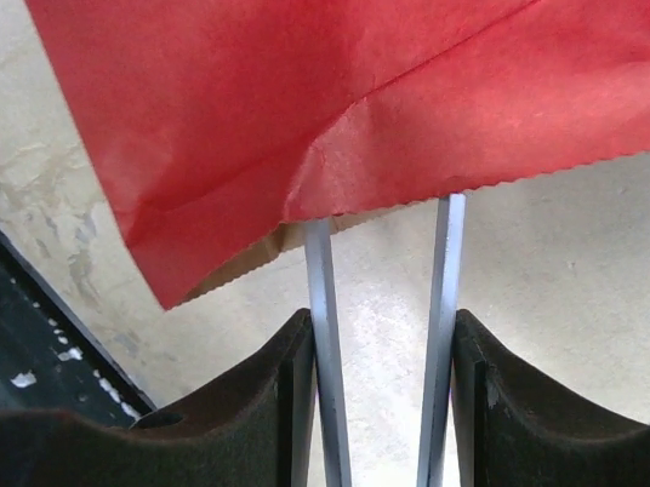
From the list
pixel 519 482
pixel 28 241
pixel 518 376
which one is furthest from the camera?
pixel 28 241

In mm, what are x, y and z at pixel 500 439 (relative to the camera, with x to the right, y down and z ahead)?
(24, 27, 69)

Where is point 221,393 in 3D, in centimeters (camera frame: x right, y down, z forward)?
(-1.7, 2.5, 8.8)

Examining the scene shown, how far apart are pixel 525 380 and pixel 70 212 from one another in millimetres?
211

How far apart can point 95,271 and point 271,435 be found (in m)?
0.191

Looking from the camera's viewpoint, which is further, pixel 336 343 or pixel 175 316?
pixel 175 316

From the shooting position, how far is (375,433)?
0.221 metres

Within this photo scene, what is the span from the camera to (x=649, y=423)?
7.40 inches

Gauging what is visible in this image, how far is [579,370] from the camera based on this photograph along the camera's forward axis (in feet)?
0.630

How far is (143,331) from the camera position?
0.241m

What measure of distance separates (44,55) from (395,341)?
0.183 meters

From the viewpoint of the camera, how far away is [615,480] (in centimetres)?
3.9

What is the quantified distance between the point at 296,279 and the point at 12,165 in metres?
0.133

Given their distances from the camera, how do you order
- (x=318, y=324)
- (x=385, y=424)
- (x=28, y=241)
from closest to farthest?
1. (x=318, y=324)
2. (x=385, y=424)
3. (x=28, y=241)

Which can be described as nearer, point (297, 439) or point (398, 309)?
point (297, 439)

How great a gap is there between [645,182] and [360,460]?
0.161 metres

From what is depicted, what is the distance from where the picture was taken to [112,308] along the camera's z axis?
0.243 meters

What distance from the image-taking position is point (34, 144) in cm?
23.7

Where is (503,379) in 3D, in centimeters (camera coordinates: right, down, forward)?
(3.1, 2.4, 8.8)

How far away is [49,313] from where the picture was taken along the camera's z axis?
25.2cm

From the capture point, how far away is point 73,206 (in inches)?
9.36

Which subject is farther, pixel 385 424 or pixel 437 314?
pixel 385 424

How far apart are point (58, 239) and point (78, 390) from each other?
2.79 inches
